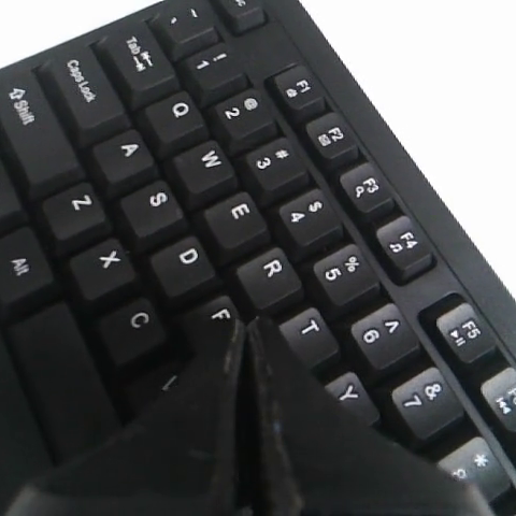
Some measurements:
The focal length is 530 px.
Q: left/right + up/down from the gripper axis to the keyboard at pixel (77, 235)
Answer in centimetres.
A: left 4.5cm; up 2.3cm
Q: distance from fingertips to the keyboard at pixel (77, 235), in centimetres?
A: 6.2cm
